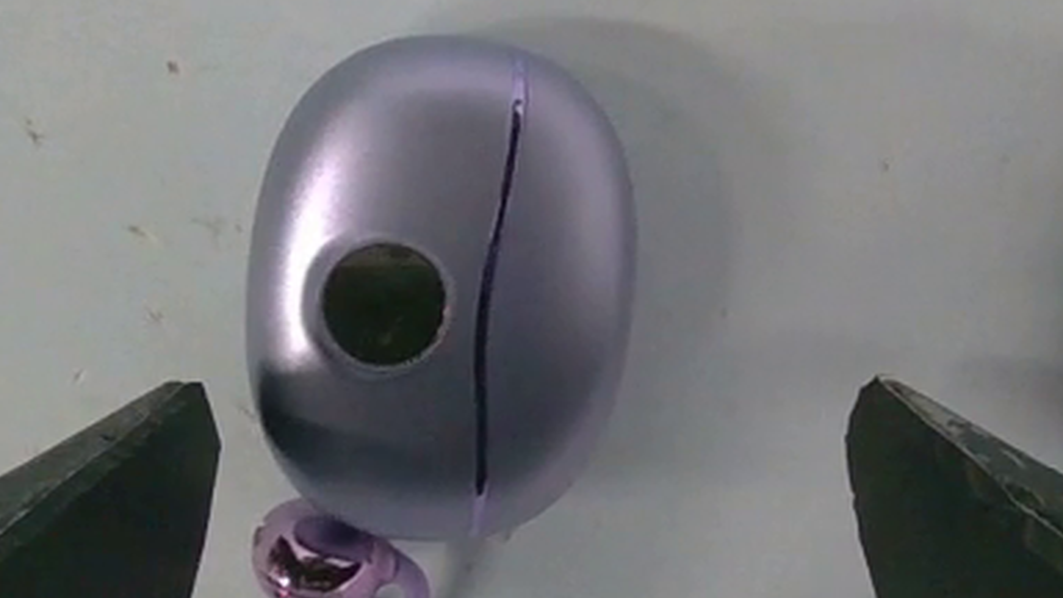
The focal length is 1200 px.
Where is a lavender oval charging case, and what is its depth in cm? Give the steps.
Pixel: (447, 217)
Opposite edges: (249, 370), (617, 375)
Size in pixels = sqrt((617 - 249)^2 + (375 - 370)^2) = 368 px
Real size ≈ 4.5 cm
Distance from the camera = focal length * real size / size in pixels = 1200 * 4.5 / 368 = 14.7 cm
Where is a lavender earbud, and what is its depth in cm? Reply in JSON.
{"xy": [322, 563], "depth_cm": 15.7}
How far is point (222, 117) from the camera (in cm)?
15.8
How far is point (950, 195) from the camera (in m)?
0.178
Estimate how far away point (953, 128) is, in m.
0.177
